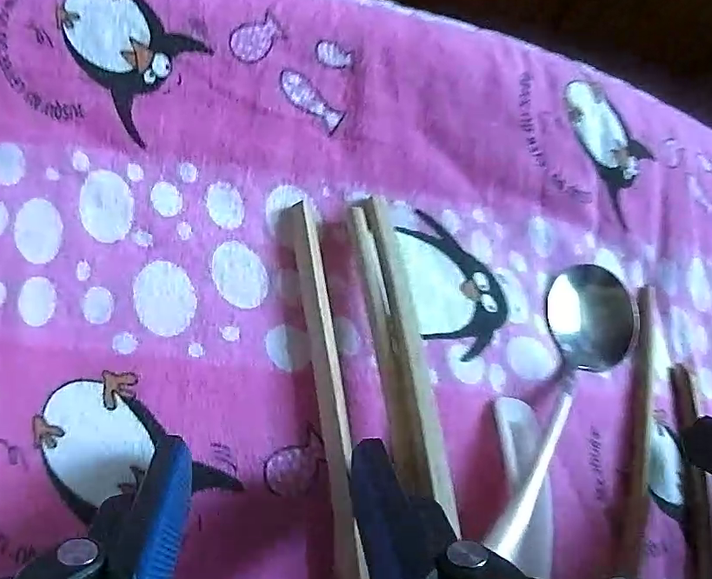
The estimated depth of the pink penguin cloth at (146, 177) from the camera is sixteen centimetres.
The estimated depth of the white ceramic spoon at (520, 455) from the camera is fifteen centimetres.
The estimated depth of the surface at (395, 534) from the camera is eight centimetres.
The estimated depth of the surface at (54, 334) from the camera is thirteen centimetres.
The estimated depth of the steel spoon at (586, 319) from the camera is nineteen centimetres.
